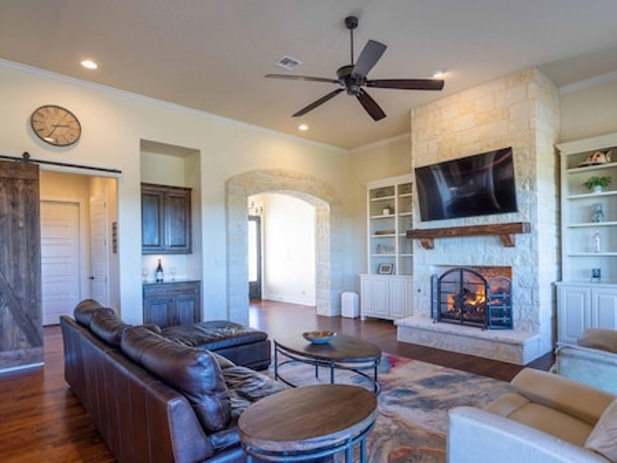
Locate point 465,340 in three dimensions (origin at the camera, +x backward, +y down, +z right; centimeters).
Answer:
(-440, 137, 197)

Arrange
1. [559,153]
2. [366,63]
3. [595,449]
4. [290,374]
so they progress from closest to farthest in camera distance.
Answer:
[595,449] → [366,63] → [290,374] → [559,153]

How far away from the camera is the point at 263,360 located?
157 inches

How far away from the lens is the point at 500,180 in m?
4.41

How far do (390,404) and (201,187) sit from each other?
4261 mm

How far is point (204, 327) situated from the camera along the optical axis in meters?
4.17

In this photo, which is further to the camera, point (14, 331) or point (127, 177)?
point (127, 177)

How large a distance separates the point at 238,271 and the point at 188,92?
2.66m

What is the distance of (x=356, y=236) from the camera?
780 cm

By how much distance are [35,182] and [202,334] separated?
9.00ft

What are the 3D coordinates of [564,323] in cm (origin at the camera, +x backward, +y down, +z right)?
(-425, 115, 319)

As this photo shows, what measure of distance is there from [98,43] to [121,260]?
2557 millimetres

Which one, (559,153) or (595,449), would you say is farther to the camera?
(559,153)

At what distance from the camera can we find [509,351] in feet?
13.1

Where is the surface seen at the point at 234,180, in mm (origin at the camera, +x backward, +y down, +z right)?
(-6177, -793, -1149)

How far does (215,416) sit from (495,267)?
13.5ft

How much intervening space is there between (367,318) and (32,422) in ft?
17.0

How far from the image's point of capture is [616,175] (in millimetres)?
4333

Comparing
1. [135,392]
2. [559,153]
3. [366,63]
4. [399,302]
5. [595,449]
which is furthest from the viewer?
[399,302]

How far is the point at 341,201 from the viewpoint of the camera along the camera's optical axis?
25.0 ft

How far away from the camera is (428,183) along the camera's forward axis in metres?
5.21

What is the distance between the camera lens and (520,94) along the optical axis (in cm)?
434
